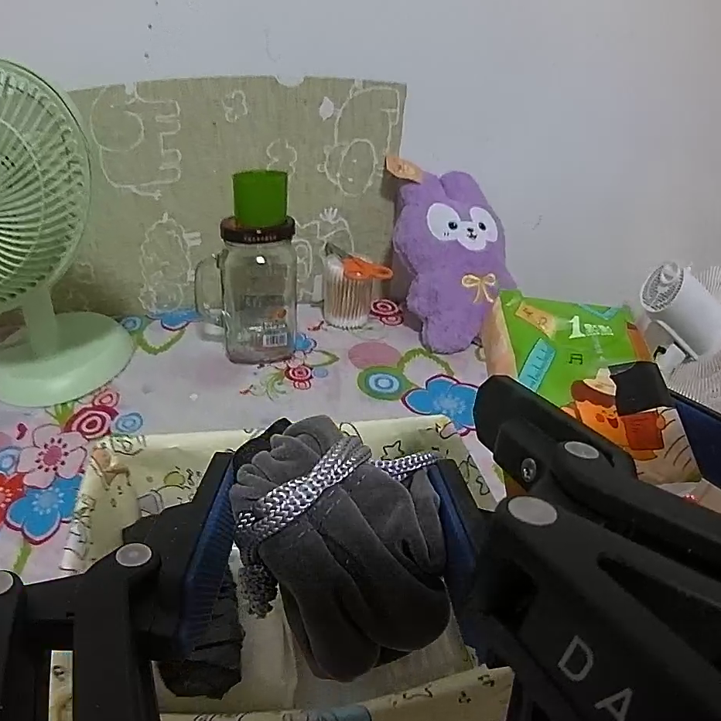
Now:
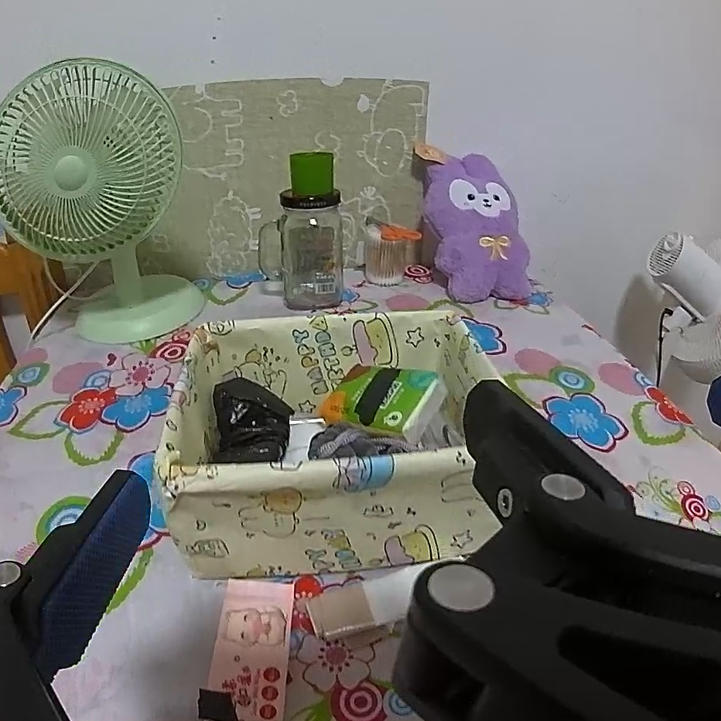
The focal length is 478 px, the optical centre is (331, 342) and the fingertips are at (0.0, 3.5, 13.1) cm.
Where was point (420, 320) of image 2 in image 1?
[399, 431]
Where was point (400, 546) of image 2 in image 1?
out of view
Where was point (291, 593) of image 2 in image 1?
out of view
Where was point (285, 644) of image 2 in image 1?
out of view
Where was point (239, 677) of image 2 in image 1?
out of view
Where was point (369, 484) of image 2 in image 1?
out of view
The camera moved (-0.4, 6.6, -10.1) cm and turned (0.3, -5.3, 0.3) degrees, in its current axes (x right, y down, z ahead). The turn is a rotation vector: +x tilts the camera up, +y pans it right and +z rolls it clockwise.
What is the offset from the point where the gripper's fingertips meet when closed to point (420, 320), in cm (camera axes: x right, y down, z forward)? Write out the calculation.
Same point in image 1: (399, 431)
Lens distortion: small
With the camera's turn undone = (399, 431) rotated by (-0.3, 5.3, -0.3) degrees = (445, 435)
Parallax in y = 435 − 320 = 115 px
Pixels from centre = 435 − 342 = 93 px
Depth = (focal length × move down − pixels from centre × move ahead) / parallax = (478 × 6.6 − 93 × (-10.1)) / 115 = (3154.8 − (-939.3)) / 115 = 4094.1 / 115 = 35.6 cm
Right of the camera = (x − centre x) × depth / focal length = (420 − 331) × 35.6 / 478 = 6.6 cm
Down from the camera = (y − centre y) × depth / focal length = (320 − 342) × 35.6 / 478 = -1.6 cm
From the fingertips = (right, down, depth) − fingertips = (6.6, -1.6, 35.6) − (0.0, 3.5, 13.1) = (6.6, -5.1, 22.5) cm
If I closed now, would that point be between the fingertips? no
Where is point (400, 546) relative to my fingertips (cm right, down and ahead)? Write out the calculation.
Same point in image 1: out of view, so can't triangulate
Estimated depth ≈ 25.6 cm
Right of the camera ≈ 4.0 cm
Down from the camera ≈ 11.8 cm
From the fingertips = (right, down, depth) − fingertips = (4.0, 11.8, 25.6) − (0.0, 3.5, 13.1) = (4.0, 8.3, 12.5) cm
If I closed now, would that point be between the fingertips? no
